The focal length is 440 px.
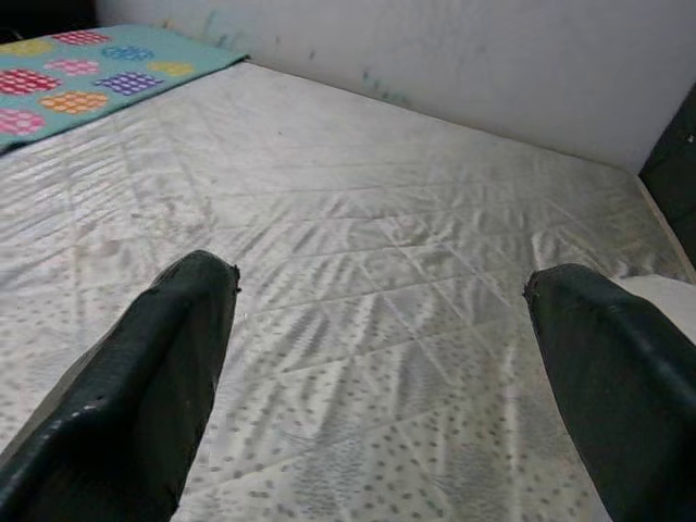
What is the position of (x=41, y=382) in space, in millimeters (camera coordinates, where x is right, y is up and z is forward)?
(-306, -127, 449)

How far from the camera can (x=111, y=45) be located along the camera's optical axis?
128.0 centimetres

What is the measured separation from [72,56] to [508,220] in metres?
1.17

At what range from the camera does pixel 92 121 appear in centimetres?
91.5

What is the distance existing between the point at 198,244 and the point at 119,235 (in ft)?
0.37

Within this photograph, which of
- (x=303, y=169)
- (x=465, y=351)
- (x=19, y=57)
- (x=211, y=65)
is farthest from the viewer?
(x=211, y=65)

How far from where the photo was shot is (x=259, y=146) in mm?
953

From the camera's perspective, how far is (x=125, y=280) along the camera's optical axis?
579mm

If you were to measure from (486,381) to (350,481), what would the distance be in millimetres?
224

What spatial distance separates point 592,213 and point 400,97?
0.65 m

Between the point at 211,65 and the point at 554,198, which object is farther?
the point at 211,65

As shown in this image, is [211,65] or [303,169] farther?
[211,65]

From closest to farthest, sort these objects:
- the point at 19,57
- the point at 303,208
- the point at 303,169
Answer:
the point at 303,208 < the point at 303,169 < the point at 19,57

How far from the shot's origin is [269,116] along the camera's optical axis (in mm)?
1087

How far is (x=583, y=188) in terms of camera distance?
1.08m

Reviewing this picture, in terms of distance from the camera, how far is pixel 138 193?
0.74m

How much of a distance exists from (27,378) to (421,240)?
579mm

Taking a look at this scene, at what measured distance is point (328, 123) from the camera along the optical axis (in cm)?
112.4

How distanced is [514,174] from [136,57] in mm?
1067

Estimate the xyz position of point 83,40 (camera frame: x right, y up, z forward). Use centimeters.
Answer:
(-74.7, 61.3, 126.6)

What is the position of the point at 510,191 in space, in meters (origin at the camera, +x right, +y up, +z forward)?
(0.369, 0.145, 0.998)

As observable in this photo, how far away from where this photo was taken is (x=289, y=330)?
0.56 metres

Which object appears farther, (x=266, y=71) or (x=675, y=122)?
(x=266, y=71)
